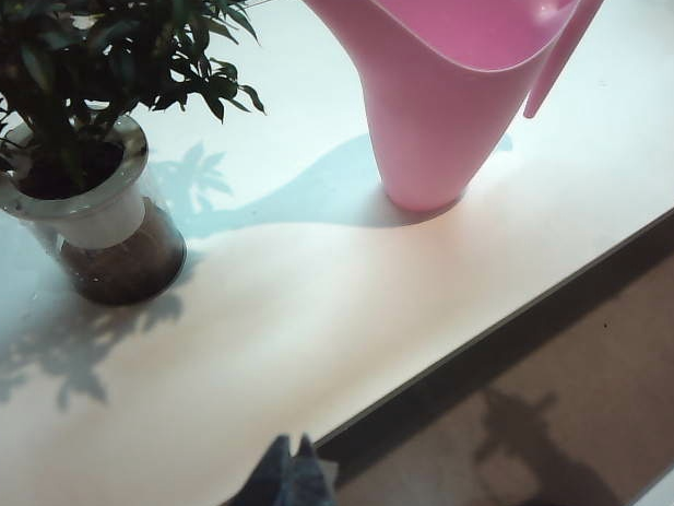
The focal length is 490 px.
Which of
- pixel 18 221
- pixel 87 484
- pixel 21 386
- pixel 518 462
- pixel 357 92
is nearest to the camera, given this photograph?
pixel 87 484

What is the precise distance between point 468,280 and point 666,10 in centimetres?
58.5

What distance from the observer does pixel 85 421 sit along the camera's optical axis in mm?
392

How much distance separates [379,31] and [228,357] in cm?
27.9

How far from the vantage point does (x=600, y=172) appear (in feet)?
1.790

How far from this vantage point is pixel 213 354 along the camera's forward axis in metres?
0.424

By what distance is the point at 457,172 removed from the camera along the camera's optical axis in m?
0.447

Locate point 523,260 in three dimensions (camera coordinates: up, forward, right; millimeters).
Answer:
(-7, 481, 181)

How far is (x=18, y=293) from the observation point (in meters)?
0.451

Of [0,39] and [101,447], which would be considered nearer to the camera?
[0,39]

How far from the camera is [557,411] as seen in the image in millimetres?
1053

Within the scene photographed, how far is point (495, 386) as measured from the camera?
3.542ft

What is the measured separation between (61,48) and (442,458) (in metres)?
0.961

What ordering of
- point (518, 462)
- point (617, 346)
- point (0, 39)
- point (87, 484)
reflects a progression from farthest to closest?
point (617, 346), point (518, 462), point (87, 484), point (0, 39)

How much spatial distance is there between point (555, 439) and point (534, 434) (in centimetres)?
4.2

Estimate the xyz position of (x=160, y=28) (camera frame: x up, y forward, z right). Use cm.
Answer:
(13.4, 30.0, -10.6)

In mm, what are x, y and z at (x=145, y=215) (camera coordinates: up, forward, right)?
(31, 414, -158)

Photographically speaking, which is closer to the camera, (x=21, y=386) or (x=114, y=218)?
(x=114, y=218)

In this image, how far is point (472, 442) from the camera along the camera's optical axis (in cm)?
101.5

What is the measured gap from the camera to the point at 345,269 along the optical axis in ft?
1.549

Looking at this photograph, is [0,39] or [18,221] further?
[18,221]

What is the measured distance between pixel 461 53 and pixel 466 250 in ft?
0.594

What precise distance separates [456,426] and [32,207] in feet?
3.016
